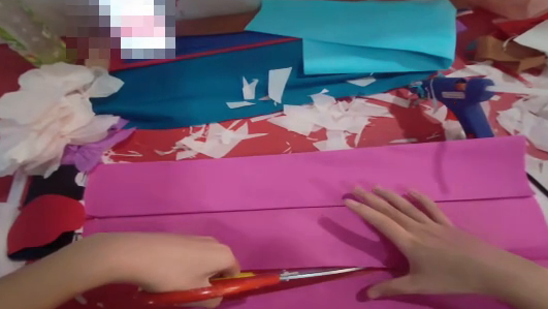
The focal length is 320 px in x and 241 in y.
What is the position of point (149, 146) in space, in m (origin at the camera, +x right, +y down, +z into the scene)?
(-0.162, -0.012, 0.425)

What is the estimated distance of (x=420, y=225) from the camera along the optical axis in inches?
11.62

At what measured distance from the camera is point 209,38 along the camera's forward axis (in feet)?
1.600

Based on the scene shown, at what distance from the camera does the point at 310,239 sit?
0.320 m

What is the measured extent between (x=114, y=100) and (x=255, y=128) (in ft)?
0.682

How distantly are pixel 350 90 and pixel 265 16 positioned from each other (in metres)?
0.194

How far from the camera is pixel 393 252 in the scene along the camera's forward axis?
0.312 metres

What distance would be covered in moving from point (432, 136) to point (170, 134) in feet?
1.090

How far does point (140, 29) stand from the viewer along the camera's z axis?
0.476m

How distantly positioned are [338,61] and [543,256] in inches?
14.93

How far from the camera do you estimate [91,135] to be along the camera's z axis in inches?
16.86

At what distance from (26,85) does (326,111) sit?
15.81 inches

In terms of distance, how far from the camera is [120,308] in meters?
0.309

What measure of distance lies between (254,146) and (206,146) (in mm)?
61

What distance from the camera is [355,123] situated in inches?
16.19

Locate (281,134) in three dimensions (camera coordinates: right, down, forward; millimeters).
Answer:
(9, -32, 416)

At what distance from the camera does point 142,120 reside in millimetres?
446

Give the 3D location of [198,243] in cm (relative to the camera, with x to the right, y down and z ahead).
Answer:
(-5.7, 9.0, 23.7)
